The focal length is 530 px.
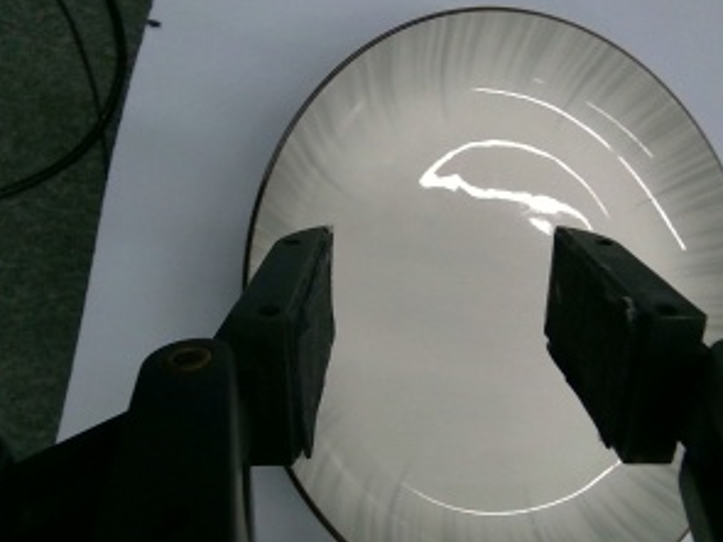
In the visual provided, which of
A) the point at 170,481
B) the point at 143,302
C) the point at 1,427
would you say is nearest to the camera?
the point at 170,481

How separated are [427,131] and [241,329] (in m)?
0.118

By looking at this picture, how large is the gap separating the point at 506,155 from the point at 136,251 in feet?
0.402

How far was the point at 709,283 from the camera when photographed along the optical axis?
188mm

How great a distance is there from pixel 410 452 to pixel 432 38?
128 millimetres

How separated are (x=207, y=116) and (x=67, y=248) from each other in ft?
2.203

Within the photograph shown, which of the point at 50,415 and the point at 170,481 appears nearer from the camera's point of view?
the point at 170,481

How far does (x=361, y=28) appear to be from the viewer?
0.578 feet

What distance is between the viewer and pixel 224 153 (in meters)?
0.162

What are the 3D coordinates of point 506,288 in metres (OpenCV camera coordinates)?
(0.051, 0.006, 0.182)

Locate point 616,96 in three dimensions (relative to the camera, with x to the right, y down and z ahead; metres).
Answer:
(0.091, -0.062, 0.182)

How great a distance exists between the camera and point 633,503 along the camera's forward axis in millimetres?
173

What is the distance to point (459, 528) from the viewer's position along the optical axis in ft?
0.539

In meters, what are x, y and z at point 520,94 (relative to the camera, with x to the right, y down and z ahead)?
(0.056, -0.062, 0.181)

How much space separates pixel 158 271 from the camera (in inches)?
6.13

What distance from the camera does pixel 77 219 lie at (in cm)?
74.4

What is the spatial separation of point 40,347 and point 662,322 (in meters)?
0.800

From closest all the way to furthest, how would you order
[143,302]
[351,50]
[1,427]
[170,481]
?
[170,481]
[143,302]
[351,50]
[1,427]

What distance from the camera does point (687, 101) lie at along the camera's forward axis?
21.6 centimetres

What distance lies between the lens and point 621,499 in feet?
0.574

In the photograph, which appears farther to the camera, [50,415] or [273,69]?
[50,415]

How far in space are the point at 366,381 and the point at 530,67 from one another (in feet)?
0.387

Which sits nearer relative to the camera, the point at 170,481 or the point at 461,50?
the point at 170,481
